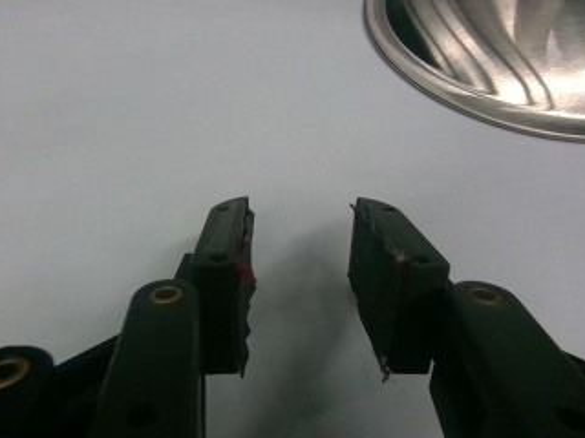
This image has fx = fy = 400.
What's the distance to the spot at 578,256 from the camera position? Roughly 121 millimeters
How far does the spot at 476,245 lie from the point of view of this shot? Roughly 123 millimeters
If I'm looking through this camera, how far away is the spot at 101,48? Roughly 173 millimeters
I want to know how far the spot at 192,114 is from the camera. Roughly 151 millimeters
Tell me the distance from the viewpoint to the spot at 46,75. Roughly 164 millimeters
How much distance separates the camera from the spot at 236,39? Roughly 176 millimeters
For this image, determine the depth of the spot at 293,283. Roughly 115 millimeters
